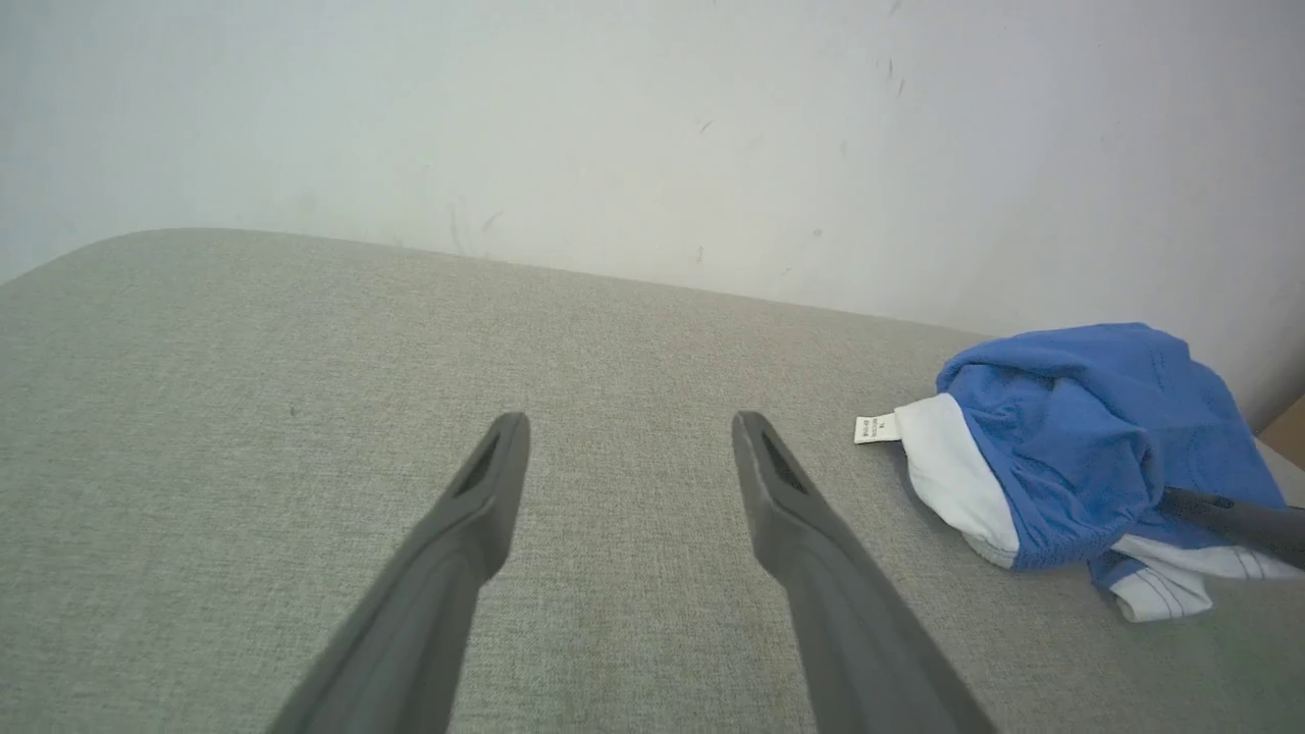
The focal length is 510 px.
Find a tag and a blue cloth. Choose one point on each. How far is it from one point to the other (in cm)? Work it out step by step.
Tag: at (877, 429), depth ≈ 28.3 cm
Blue cloth: at (1103, 419), depth ≈ 21.9 cm
Difference in the image plane ≈ 7.6 cm
Depth difference = 28.3 - 21.9 = 6.4 cm
Distance = √(difference in the image plane² + depth difference²) = √(7.6² + 6.4²) = 9.9 cm
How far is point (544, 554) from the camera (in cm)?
19.2
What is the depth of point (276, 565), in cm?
17.2
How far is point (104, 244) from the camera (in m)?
0.36
